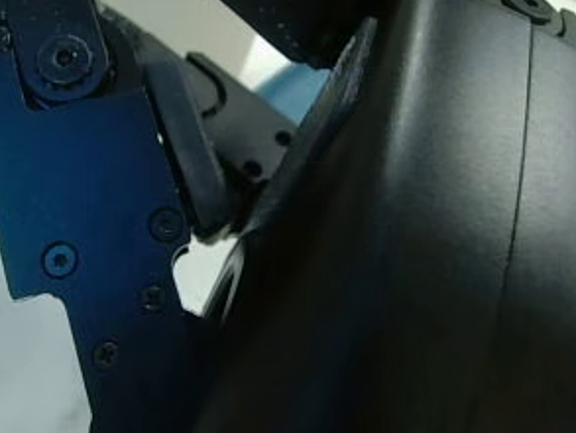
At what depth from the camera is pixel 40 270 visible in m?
0.073

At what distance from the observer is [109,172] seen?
7.4 cm

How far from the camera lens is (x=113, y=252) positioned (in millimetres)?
75

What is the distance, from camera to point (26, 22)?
2.77 inches

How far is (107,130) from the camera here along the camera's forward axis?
0.241ft

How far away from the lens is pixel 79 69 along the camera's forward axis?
0.072m
